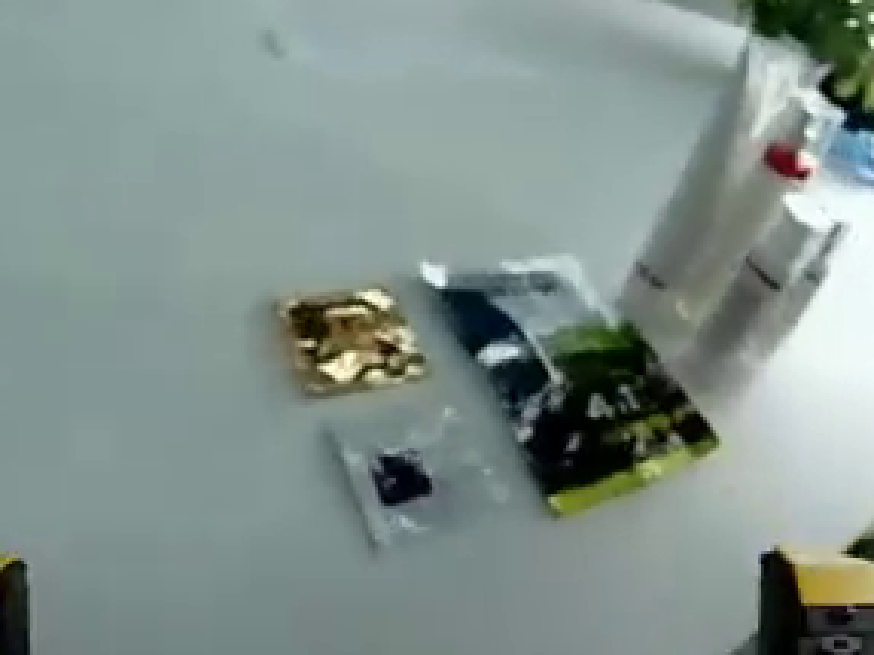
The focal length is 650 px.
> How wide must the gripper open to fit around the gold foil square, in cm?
6.2
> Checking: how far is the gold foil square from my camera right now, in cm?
31.6
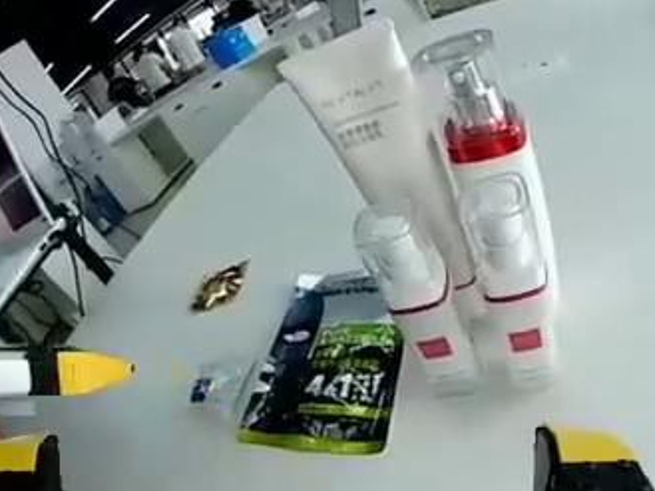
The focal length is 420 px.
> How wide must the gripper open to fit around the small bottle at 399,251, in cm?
2.8
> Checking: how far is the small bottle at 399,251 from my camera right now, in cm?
16.2
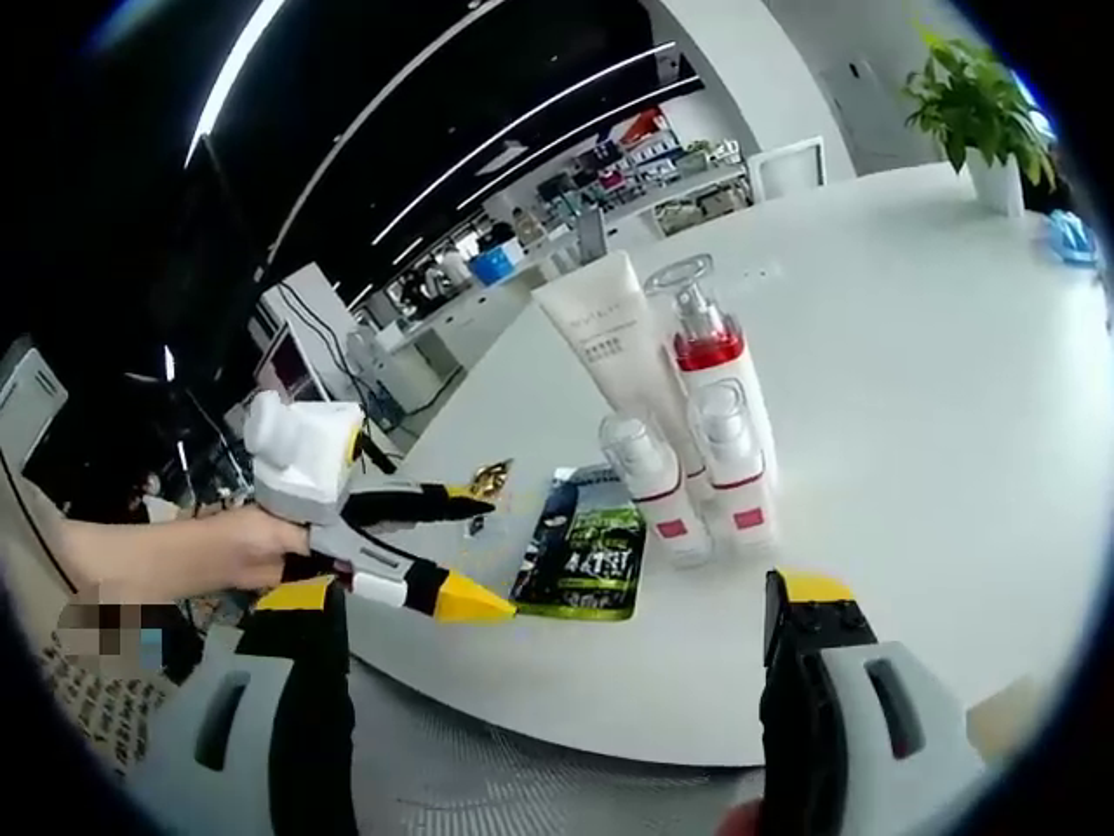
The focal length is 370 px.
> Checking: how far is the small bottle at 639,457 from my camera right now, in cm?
17.0
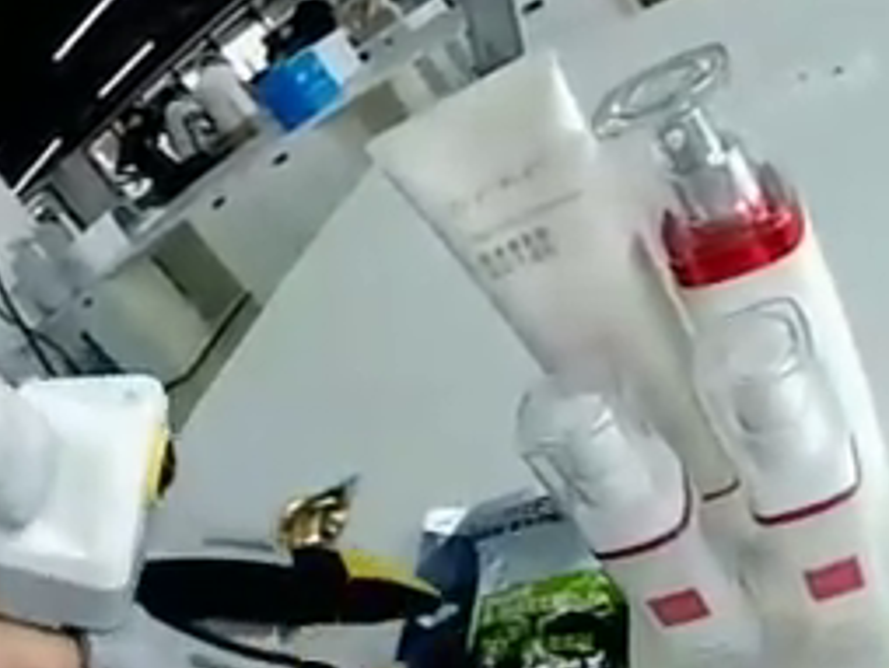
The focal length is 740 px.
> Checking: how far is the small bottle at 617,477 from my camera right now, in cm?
16.9
